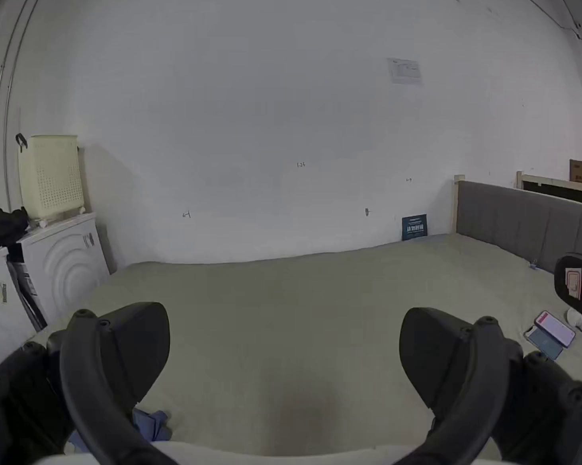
> Find which of point column 106, row 123 and point column 118, row 241 lies farther from the camera.
point column 118, row 241
> Find which of point column 309, row 43 and point column 376, row 245 lies farther from the camera.
point column 376, row 245
> Compute the depth of point column 110, row 143 in camera coordinates. (in millimetres) Digits only.
983
> How far away does point column 461, row 237 sit from the point where this was shot (millimetres)? Digits only.
1035
